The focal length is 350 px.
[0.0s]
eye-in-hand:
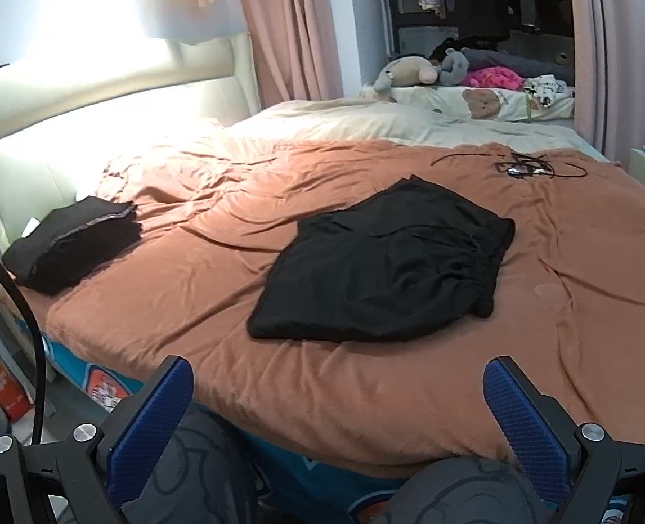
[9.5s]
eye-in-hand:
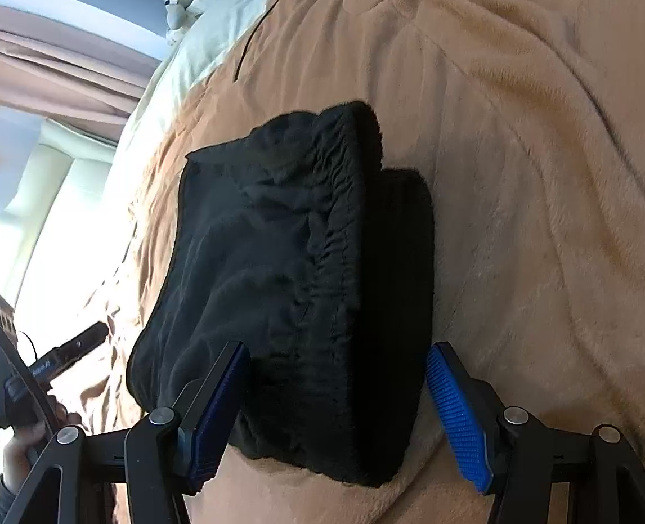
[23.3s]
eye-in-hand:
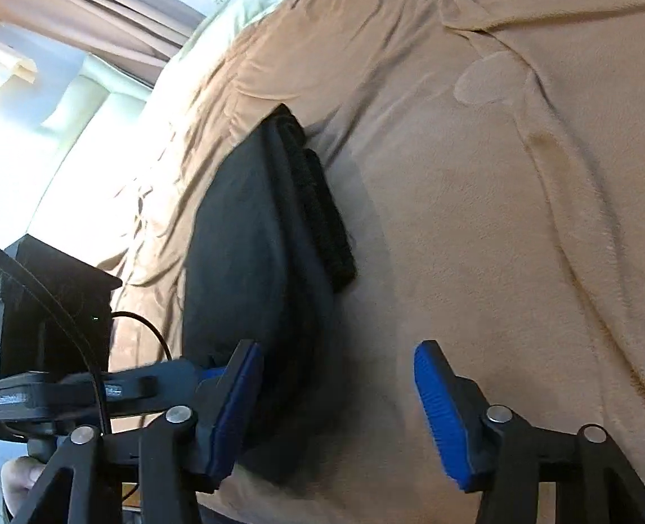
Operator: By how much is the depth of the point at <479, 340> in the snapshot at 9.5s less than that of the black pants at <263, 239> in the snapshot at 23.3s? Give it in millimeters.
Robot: 101 mm
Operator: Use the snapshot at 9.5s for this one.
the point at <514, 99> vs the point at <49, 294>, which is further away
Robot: The point at <49, 294>
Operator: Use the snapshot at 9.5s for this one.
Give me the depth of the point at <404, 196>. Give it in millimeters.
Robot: Roughly 131 mm
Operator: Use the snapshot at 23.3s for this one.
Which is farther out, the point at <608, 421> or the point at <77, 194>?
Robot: The point at <77, 194>
